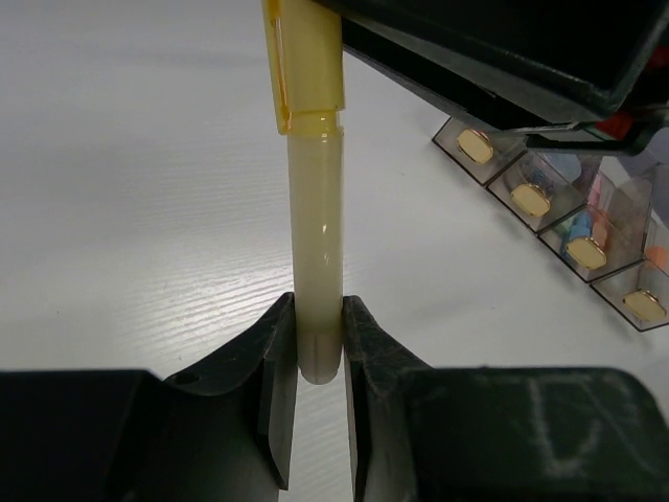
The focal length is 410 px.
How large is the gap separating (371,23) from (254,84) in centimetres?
32.1

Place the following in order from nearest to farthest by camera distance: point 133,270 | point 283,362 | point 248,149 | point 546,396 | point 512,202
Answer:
point 546,396 → point 283,362 → point 133,270 → point 248,149 → point 512,202

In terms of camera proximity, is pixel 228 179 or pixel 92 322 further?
pixel 228 179

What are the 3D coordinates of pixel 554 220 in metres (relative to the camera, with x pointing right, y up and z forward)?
(0.226, 0.039, 0.423)

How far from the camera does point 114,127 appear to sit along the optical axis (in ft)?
0.978

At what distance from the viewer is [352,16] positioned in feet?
0.289

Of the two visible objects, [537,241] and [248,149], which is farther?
[537,241]

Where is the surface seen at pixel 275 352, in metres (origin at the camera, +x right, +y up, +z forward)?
(-0.014, -0.021, 0.092)

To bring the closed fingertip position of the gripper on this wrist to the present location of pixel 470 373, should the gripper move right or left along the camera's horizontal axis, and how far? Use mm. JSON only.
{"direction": "right", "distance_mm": 17}

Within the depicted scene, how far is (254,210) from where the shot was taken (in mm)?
314

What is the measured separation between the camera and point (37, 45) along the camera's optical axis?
0.995ft

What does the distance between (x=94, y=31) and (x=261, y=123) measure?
151mm

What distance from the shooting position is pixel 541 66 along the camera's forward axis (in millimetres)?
79

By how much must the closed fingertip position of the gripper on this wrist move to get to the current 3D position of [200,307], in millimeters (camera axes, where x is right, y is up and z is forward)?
(-83, -17, 114)

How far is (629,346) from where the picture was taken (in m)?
0.424

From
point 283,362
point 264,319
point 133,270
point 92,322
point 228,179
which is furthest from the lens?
point 228,179

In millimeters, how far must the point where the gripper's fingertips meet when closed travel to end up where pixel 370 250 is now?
197

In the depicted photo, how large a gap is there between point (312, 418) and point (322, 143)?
72 mm

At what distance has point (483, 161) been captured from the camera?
1.372 feet

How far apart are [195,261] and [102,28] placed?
0.737 feet

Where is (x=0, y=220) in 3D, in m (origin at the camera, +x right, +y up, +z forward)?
(-0.200, 0.022, 0.240)

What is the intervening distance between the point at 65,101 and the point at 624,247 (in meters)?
0.506

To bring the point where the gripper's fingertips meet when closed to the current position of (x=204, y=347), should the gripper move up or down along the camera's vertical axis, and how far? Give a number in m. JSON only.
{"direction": "down", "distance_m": 0.040}

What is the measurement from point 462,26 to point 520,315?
0.346 m

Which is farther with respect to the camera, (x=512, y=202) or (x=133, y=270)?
(x=512, y=202)

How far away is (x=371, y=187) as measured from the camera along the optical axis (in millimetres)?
376

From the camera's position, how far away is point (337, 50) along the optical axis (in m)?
0.095
